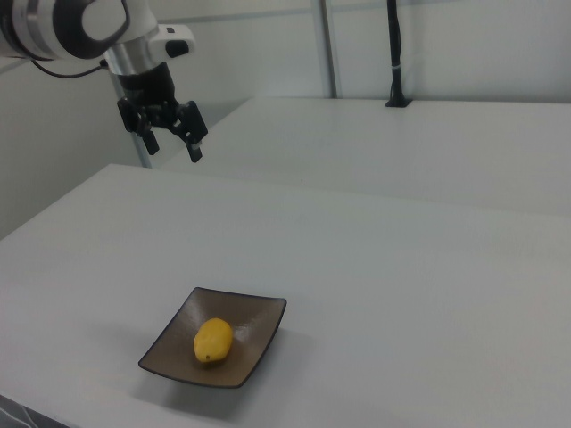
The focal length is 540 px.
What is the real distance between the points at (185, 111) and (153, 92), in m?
0.054
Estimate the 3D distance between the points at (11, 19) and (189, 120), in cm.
26.6
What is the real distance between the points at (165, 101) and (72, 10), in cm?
20.5
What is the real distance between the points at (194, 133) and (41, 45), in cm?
24.6
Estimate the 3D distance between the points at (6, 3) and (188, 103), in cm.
26.8
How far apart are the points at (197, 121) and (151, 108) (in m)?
0.078
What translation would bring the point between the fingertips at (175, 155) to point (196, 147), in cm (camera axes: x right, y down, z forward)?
4.3, -0.8, -4.4
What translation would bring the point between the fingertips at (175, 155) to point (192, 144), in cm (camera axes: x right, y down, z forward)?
3.7, -1.2, -5.0
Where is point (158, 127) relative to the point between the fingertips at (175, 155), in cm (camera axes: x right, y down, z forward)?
-1.8, -4.1, -4.5
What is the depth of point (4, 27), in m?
0.681
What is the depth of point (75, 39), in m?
0.654
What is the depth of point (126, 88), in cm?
80.6
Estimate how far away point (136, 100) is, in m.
0.810
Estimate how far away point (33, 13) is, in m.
0.650
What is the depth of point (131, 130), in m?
0.907
